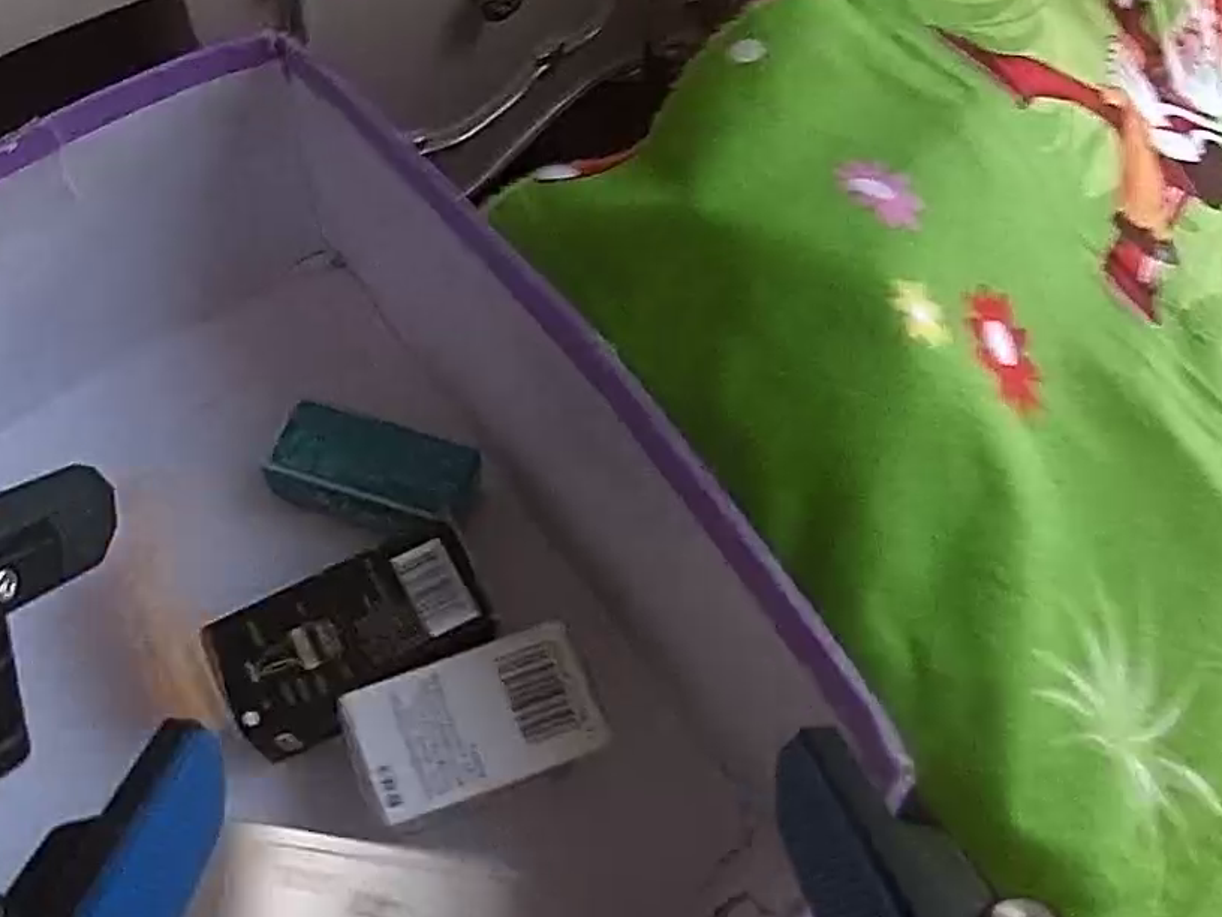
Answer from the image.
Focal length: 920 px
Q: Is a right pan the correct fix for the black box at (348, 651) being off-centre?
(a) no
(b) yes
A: (a) no
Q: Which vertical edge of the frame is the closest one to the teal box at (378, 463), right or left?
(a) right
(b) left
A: (b) left
